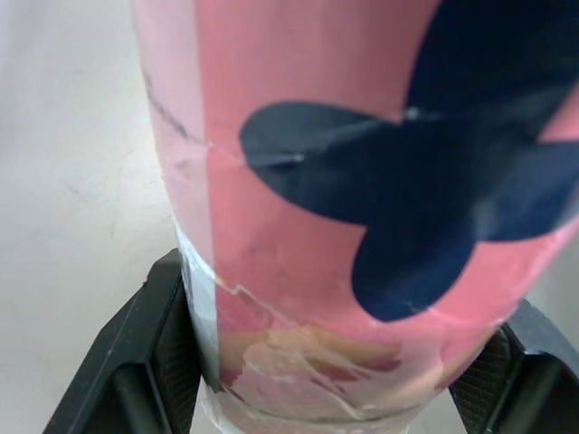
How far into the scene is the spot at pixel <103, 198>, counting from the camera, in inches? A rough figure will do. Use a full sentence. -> The z-distance from the camera to the spot at pixel <103, 198> is 5 inches.
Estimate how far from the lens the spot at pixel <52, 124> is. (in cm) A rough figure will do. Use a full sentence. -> From the viewpoint of this photo, the spot at pixel <52, 124> is 12 centimetres away.
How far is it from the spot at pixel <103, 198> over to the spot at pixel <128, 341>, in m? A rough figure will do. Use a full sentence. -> The straight-line distance between the spot at pixel <103, 198> and the spot at pixel <128, 341> is 0.07 metres.
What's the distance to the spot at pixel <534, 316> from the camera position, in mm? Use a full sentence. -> Looking through the camera, the spot at pixel <534, 316> is about 66 millimetres away.
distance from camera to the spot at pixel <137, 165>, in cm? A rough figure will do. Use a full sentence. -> The camera is separated from the spot at pixel <137, 165> by 12 centimetres.
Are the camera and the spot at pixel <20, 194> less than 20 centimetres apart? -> yes
